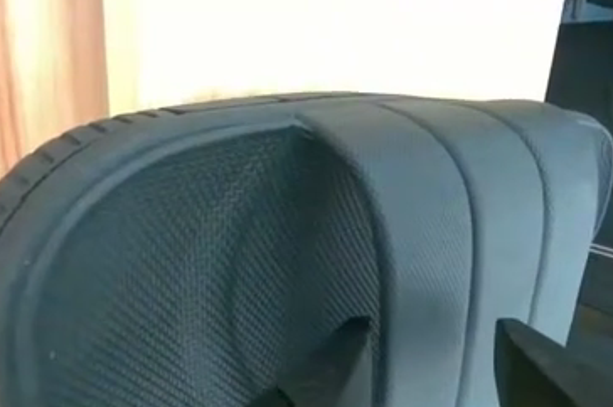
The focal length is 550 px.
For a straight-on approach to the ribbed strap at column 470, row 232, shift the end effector 0.3 inches right and 0.8 inches up.
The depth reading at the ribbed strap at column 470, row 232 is 4.4 inches.
